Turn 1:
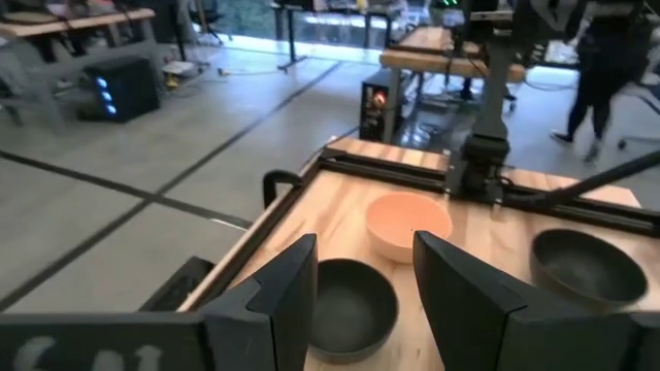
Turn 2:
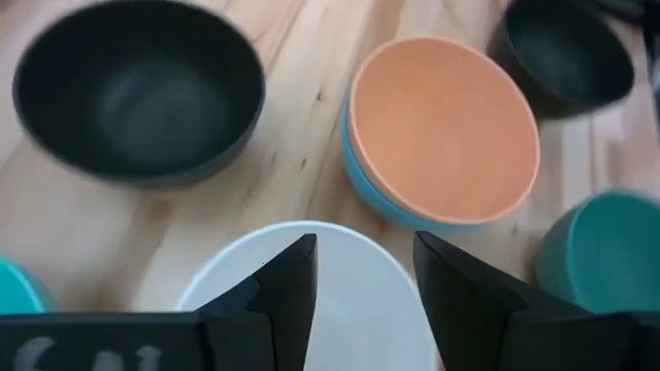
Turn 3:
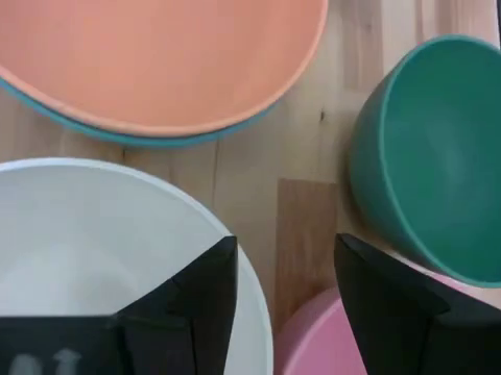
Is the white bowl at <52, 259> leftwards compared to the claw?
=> yes
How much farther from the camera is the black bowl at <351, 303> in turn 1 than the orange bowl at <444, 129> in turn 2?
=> 19.1 centimeters
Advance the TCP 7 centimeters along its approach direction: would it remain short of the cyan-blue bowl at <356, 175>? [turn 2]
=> yes
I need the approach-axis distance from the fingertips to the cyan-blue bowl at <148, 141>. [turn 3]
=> 2.8 centimeters
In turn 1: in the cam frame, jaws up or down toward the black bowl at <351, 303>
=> down
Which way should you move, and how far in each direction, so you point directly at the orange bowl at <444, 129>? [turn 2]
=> right 8.9 centimeters, up 0.3 centimeters
